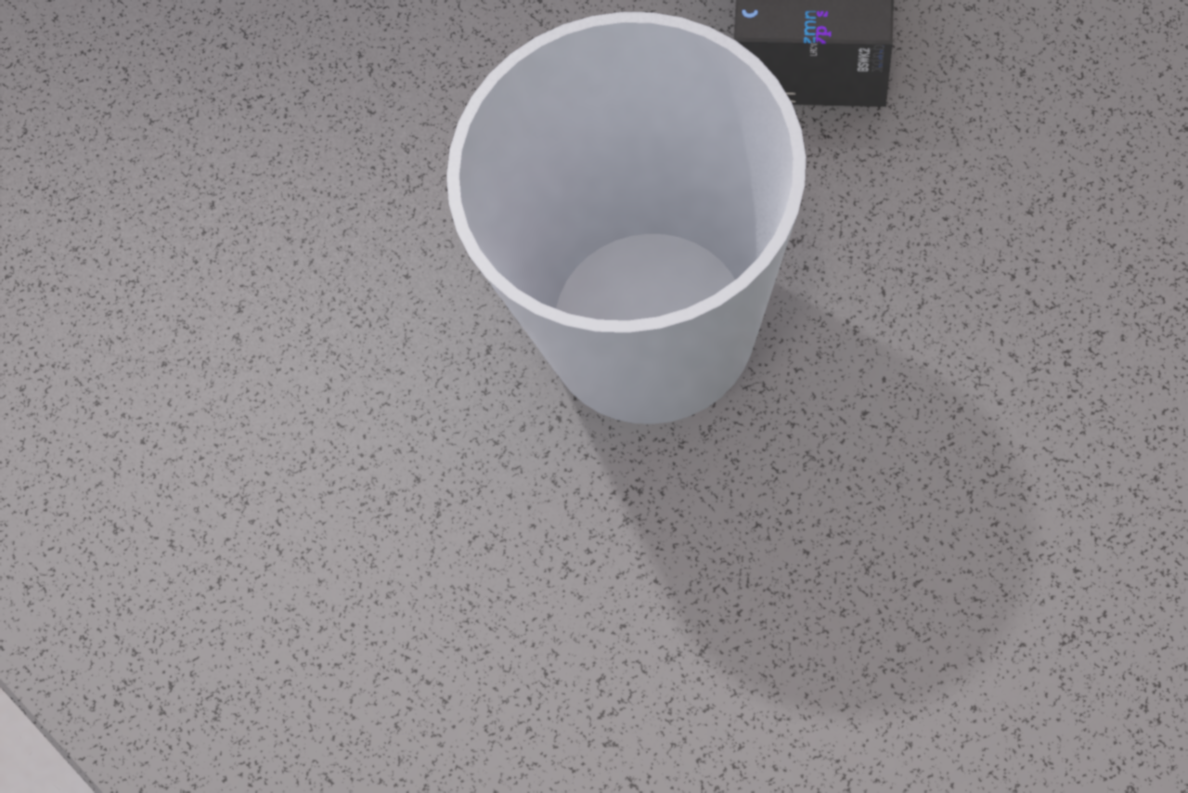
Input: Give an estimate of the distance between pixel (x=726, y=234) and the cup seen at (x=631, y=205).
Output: 0.030 meters
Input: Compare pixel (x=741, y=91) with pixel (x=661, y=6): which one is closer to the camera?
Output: pixel (x=741, y=91)
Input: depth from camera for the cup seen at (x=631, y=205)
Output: 0.569 meters
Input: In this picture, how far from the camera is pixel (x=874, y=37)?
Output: 0.561 meters
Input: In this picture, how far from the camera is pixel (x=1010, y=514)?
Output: 0.545 meters
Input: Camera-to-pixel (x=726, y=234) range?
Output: 0.562 meters
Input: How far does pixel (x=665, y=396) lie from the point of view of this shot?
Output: 0.533 meters
